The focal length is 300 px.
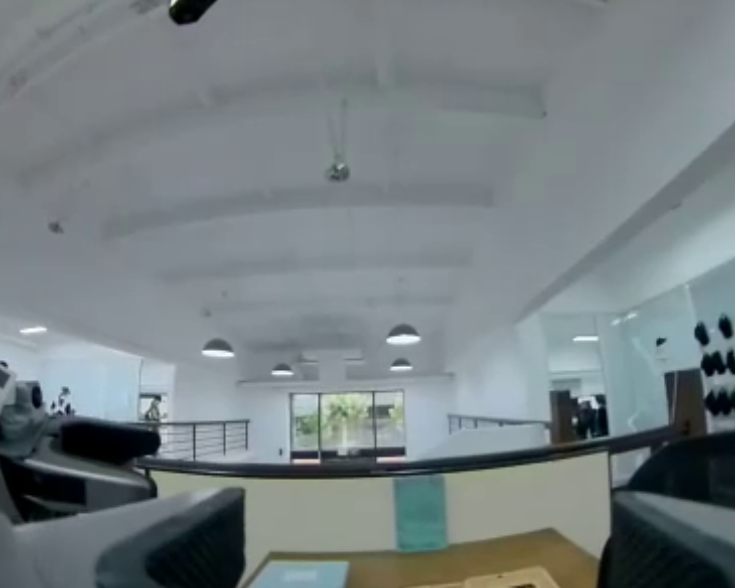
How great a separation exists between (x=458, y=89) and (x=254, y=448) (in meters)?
7.465

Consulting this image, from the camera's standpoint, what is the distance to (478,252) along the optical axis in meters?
4.398

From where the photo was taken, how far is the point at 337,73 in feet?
7.444

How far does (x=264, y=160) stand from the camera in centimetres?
322.0

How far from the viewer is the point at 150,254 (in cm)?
471.7

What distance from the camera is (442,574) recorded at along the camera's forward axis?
0.604 meters

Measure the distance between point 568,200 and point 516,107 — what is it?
959 millimetres

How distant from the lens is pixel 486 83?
2.226 metres

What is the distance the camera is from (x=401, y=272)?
204.62 inches

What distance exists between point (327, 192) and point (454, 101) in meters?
1.870

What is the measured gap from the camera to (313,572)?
24.41 inches

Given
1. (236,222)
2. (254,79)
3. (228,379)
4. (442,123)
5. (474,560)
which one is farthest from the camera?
(228,379)

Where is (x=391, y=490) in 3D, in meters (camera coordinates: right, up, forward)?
(0.062, -0.644, 0.876)

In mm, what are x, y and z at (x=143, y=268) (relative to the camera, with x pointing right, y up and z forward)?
(-4033, 555, 5096)

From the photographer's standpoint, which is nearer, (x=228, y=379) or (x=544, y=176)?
(x=544, y=176)

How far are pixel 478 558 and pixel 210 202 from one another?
4.432m

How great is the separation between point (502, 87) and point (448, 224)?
6.710 feet

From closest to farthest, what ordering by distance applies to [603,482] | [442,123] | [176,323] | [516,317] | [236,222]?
[603,482], [442,123], [516,317], [236,222], [176,323]

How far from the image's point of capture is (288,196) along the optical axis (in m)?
3.753

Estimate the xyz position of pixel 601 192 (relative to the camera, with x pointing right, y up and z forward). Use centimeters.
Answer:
(143.6, 70.5, 157.5)

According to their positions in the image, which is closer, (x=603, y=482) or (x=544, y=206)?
(x=603, y=482)

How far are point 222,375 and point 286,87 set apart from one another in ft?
20.952

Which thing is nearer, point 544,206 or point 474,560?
point 474,560
